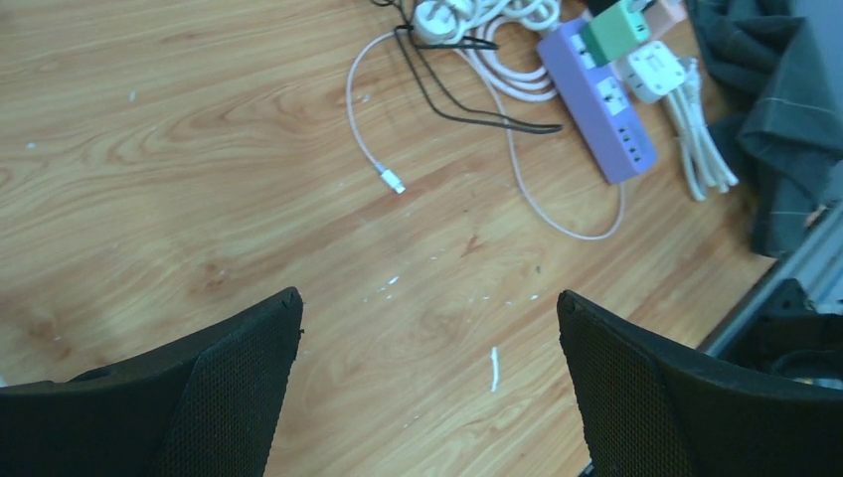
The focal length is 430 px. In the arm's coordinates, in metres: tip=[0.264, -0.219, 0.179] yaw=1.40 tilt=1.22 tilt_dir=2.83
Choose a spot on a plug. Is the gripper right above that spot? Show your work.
Plug: at (651, 70)
Where the gripper would land: (345, 339)
Error right in the picture ≈ 0.277 m
Error up in the picture ≈ 0.273 m
Picture right, in the arm's axes = (cos(yaw), sin(yaw)) = (cos(1.40), sin(1.40)) = (0.170, 0.985)
Picture up, in the arm's axes = (-sin(yaw), cos(yaw)) = (-0.985, 0.170)
Move = error right × picture right + error up × picture up = 0.277 × (0.170, 0.985) + 0.273 × (-0.985, 0.170) = (-0.222, 0.319) m
Target = tip + move = (0.264, -0.219) + (-0.222, 0.319) = (0.042, 0.100) m
Length of the move = √((-0.222)² + 0.319²) = 0.389 m
Lined up (within 0.02 m)? 0.389 ≥ 0.02, so no
